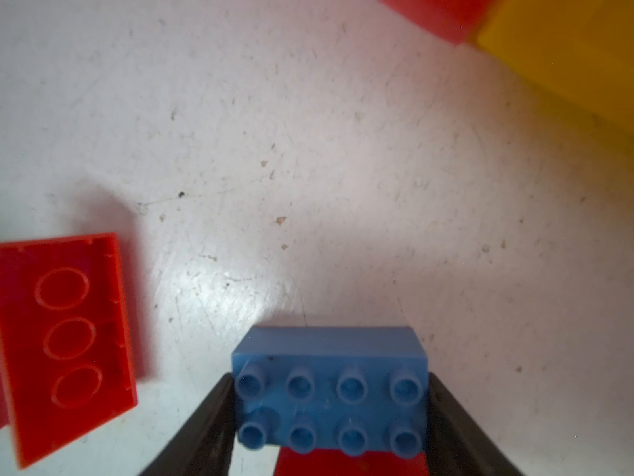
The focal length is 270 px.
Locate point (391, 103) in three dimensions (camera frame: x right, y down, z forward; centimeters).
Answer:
(2.6, -4.4, 9.2)

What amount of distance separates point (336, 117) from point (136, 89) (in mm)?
75

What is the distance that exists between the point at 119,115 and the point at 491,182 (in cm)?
13.9

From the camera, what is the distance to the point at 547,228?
0.091 metres

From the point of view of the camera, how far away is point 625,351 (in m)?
0.093

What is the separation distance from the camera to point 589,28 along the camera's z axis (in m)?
0.051

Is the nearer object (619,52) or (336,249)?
(619,52)

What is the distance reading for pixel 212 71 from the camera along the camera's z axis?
3.82 inches

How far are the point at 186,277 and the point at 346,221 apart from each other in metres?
0.067

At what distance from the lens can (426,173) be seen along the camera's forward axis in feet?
0.307

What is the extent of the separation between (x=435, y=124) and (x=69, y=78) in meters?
0.137

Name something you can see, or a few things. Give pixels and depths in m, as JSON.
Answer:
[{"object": "blue brick", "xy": [330, 387], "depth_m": 0.085}]

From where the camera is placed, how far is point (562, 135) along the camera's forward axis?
0.087 m

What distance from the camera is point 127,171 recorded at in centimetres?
10.5

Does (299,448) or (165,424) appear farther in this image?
(165,424)

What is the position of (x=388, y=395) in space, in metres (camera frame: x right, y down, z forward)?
(0.023, 0.046, 0.083)

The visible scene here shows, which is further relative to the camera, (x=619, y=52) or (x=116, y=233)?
(x=116, y=233)

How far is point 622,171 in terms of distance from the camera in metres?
0.087
